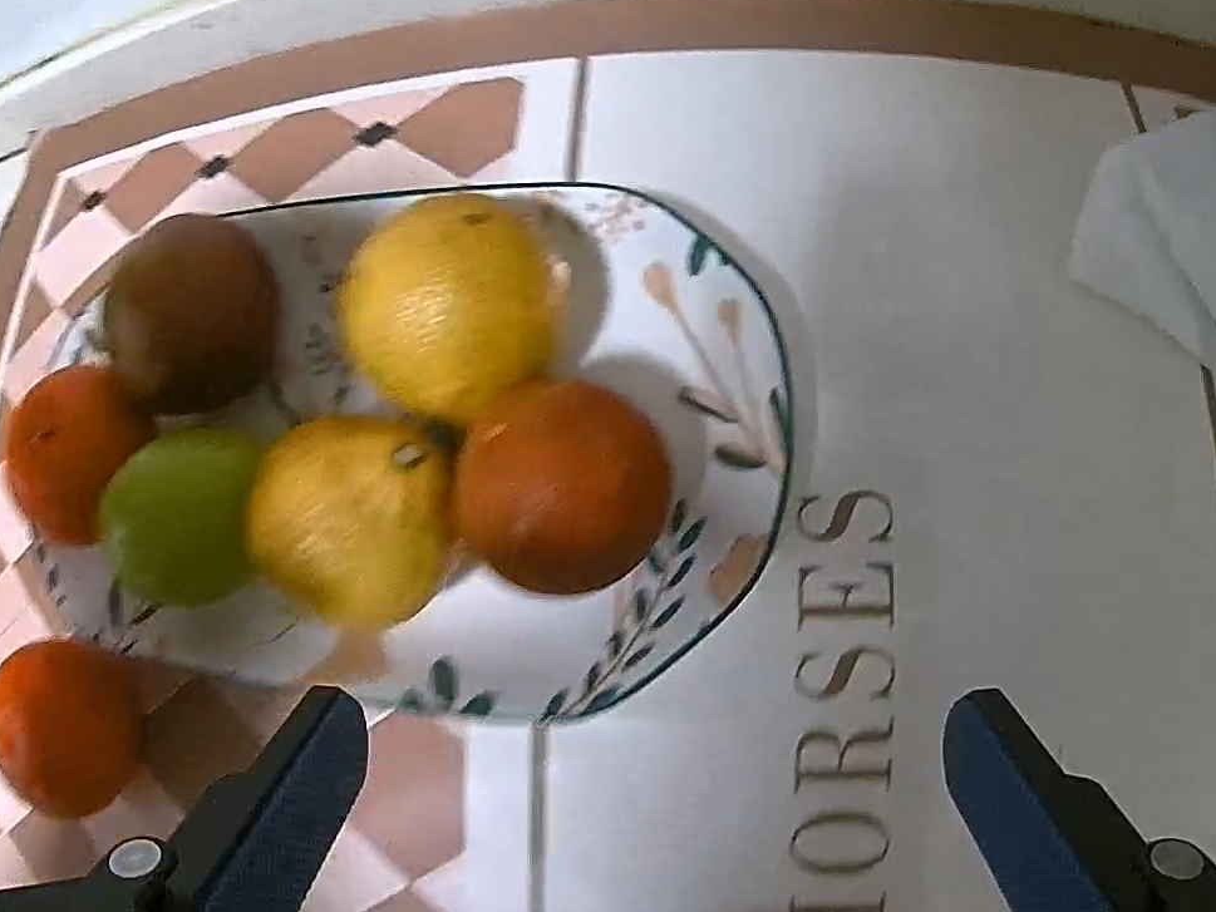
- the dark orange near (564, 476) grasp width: 5 cm
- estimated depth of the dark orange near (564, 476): 17 cm
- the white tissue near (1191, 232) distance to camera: 22 cm
